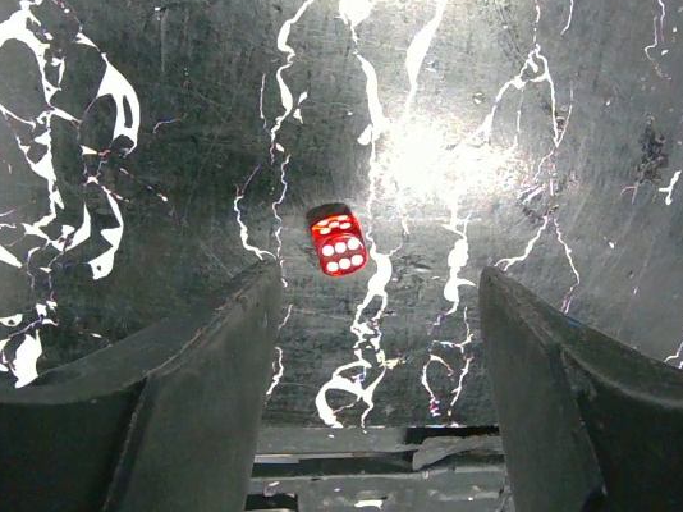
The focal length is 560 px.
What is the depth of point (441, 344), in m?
0.249
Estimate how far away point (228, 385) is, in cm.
10.1
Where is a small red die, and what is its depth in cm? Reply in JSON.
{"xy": [337, 229], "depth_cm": 20.5}
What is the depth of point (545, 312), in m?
0.106
